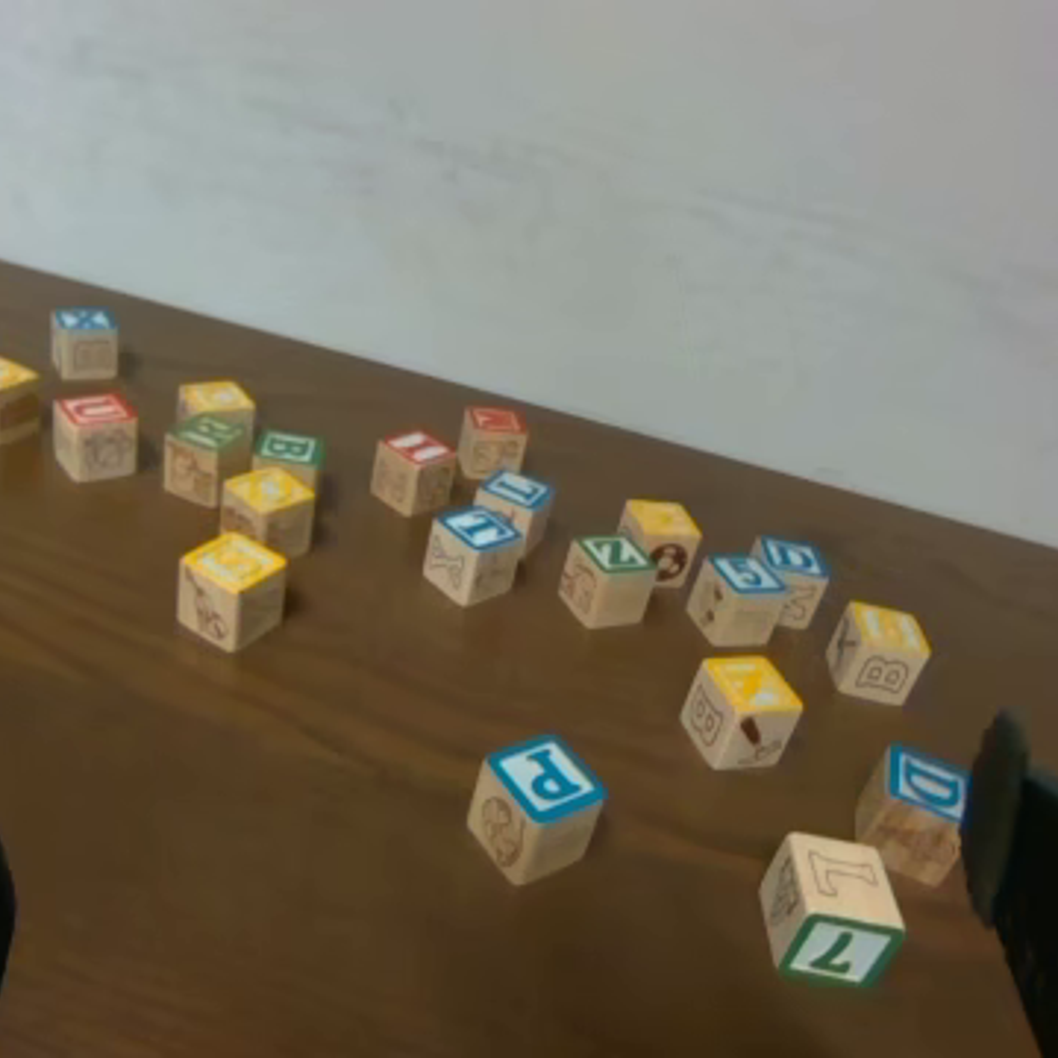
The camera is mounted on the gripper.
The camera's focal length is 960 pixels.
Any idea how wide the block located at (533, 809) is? 4.1 centimeters.
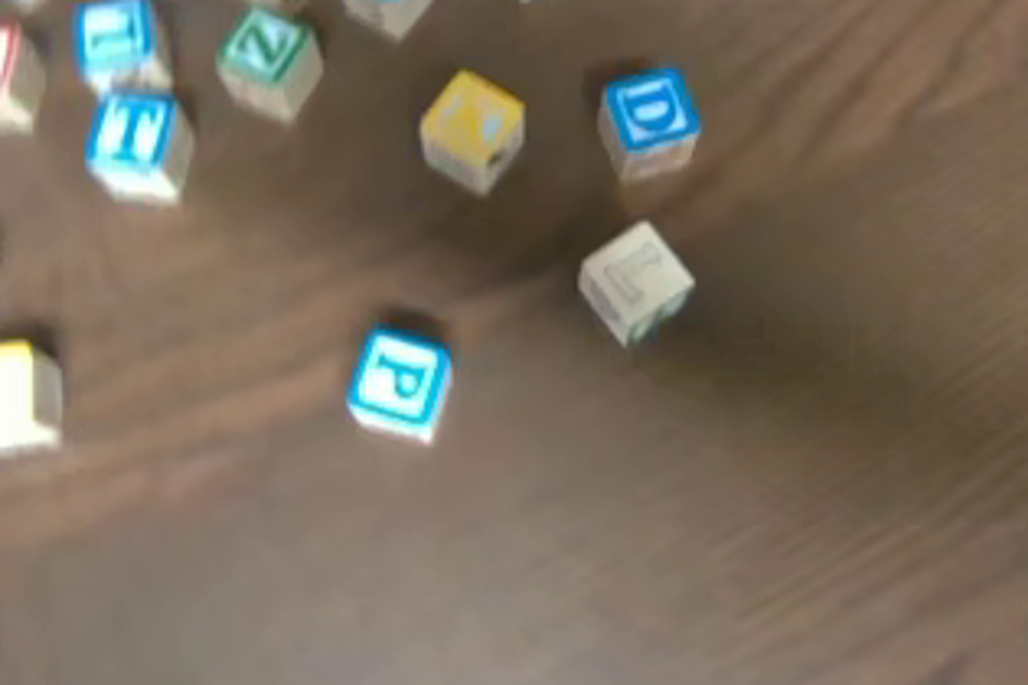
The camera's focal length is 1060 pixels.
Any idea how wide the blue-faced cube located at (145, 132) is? 3.9 centimeters.
